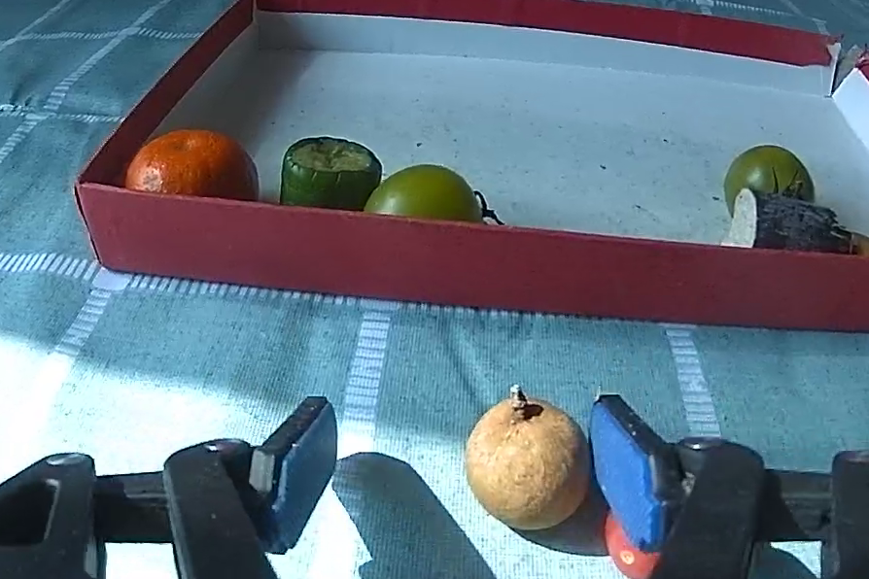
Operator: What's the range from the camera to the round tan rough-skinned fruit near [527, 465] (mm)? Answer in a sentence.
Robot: Looking through the camera, the round tan rough-skinned fruit near [527, 465] is about 146 mm away.
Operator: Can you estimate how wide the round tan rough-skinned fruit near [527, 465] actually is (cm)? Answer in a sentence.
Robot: The round tan rough-skinned fruit near [527, 465] has a width of 3.0 cm.
